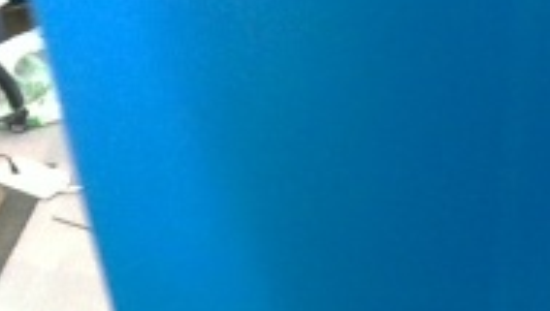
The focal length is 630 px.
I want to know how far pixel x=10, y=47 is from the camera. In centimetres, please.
I'd estimate 218.4 cm.

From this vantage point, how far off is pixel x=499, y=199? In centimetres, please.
The camera is 4.4 cm from pixel x=499, y=199.

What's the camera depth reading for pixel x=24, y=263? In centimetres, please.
Maybe 151.7 cm.

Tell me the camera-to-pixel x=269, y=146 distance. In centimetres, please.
Depth: 4.7 cm.

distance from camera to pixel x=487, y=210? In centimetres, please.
Maybe 4.5 cm.

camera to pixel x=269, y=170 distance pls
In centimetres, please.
It's about 4.8 cm away.

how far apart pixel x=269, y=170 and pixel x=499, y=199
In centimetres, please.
About 1.7 cm.

